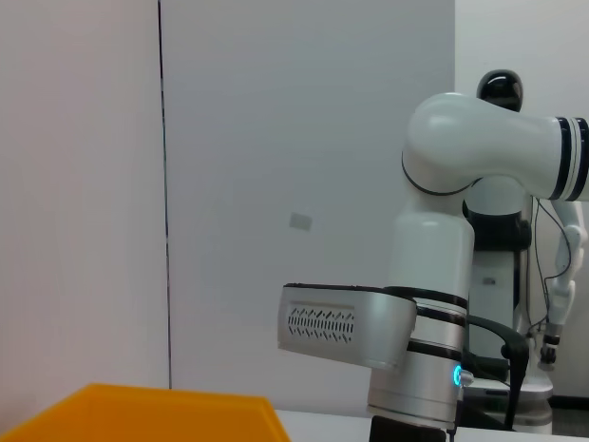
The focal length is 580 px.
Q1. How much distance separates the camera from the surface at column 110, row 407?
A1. Roughly 0.559 meters.

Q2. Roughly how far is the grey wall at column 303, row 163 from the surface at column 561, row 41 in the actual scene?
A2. Roughly 2.245 meters.

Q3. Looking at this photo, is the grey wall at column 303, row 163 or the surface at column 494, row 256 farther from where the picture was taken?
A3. The surface at column 494, row 256.

